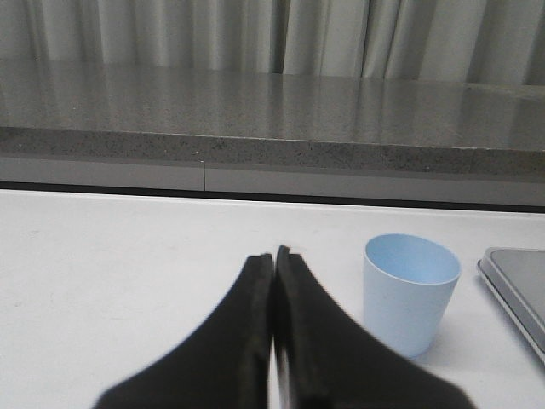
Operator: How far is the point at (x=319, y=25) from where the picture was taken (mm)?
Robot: Its depth is about 1108mm.
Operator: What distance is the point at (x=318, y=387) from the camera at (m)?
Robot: Around 0.061m.
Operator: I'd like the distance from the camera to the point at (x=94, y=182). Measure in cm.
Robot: Looks like 59.4cm.
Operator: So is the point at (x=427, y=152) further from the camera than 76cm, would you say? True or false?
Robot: false
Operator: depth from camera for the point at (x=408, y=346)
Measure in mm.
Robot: It's about 341mm away.
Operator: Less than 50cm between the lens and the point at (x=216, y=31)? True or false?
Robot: false
